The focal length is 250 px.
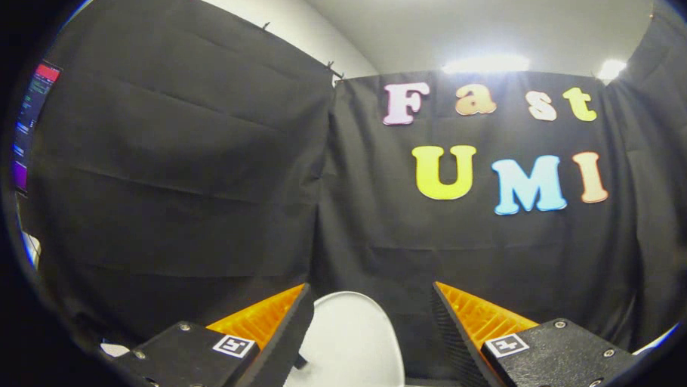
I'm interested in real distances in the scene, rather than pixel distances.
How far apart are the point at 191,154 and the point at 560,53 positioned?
376.5 centimetres

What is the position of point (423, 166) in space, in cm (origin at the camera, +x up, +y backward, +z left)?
(16.3, -125.6, -42.4)

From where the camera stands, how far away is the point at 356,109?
4.881 ft

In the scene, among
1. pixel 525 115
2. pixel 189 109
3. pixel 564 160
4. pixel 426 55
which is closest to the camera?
pixel 189 109

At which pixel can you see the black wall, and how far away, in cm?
[191,188], 82.9 cm

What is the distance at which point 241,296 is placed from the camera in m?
0.92

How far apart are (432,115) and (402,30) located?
6.701 feet

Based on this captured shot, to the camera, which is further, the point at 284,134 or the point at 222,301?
the point at 284,134

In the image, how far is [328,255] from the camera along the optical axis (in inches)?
47.85

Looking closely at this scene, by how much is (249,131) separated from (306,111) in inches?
17.44

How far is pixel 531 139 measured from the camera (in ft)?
3.37

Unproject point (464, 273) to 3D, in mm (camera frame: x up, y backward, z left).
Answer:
(-437, -1000, -549)

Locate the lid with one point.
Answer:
(349, 354)

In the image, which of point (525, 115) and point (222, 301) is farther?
point (525, 115)

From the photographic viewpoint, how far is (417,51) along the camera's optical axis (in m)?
2.70

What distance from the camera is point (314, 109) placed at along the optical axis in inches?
55.82

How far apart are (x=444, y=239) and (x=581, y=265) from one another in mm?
753

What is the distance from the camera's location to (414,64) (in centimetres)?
299.7

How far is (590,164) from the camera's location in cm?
80.0
